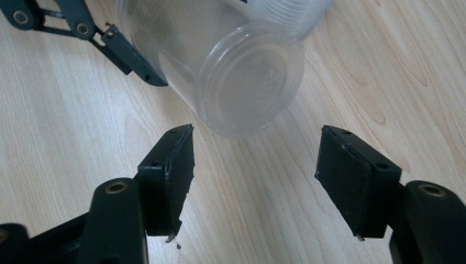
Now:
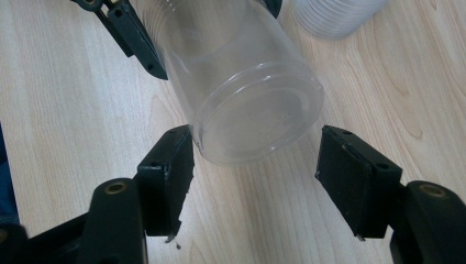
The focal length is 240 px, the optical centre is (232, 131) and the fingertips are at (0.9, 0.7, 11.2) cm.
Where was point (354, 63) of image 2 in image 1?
[313, 61]
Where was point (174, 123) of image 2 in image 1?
[150, 139]
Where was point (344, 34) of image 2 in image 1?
[301, 35]
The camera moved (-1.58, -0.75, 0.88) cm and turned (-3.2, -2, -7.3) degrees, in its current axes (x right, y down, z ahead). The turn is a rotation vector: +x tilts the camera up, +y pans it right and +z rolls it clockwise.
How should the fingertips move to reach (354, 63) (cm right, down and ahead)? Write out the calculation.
Same point in image 1: (313, 61)
Lens distortion: small
Without the rotation = (313, 61) rotated by (3.2, 2, 7.3) degrees = (333, 57)
Disparity in x = 333 − 354 = -21 px
Pixels from centre = 333 − 232 = 101 px
Depth = (focal length × move right − pixels from centre × move ahead) ÷ disparity = (240 × (-1.58) − 101 × 0.88) ÷ (-21) = (-379.2 − 88.88) ÷ (-21) = -468.08 ÷ (-21) = 22.3 cm
Right of the camera = (x − centre x) × depth ÷ focal length = (354 − 232) × 22.3 ÷ 240 = 11.3 cm
Down from the camera = (y − centre y) × depth ÷ focal length = (63 − 131) × 22.3 ÷ 240 = -6.3 cm
Offset = (right, down, depth) − fingertips = (11.3, -6.3, 22.3) − (0.9, 0.7, 11.2) = (10.4, -7.0, 11.1) cm
Would the fingertips close on that exact spot? no
